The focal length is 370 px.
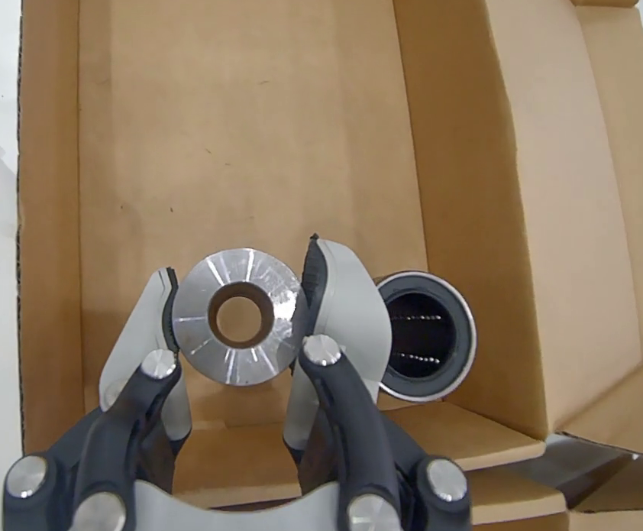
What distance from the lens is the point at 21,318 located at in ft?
0.366

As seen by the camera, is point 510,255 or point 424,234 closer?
point 510,255

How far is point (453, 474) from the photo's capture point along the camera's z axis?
2.95 inches

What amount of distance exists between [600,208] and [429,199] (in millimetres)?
136

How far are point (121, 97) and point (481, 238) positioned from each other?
212 mm

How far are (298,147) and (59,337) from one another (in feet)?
0.538

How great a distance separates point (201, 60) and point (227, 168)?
69 millimetres

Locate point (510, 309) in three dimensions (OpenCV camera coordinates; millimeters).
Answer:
(88, 21, 186)

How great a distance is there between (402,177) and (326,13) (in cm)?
11.8

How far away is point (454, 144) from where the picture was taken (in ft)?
0.702

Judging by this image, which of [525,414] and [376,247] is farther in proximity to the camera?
[376,247]

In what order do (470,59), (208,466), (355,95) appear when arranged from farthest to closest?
1. (355,95)
2. (470,59)
3. (208,466)

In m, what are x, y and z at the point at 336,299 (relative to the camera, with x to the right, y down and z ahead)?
(0.003, 0.010, 0.105)

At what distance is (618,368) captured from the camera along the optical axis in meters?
0.263

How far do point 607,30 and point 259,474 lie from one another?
44.1 centimetres

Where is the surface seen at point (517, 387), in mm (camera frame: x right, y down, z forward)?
(90, 57, 182)

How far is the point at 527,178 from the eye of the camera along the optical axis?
18.5 centimetres

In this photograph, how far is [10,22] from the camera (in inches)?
7.12

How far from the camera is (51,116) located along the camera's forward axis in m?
0.147

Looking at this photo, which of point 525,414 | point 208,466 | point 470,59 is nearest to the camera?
point 208,466

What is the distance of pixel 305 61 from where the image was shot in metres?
0.229

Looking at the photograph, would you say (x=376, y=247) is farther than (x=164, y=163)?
Yes

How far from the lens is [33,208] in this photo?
0.127 meters
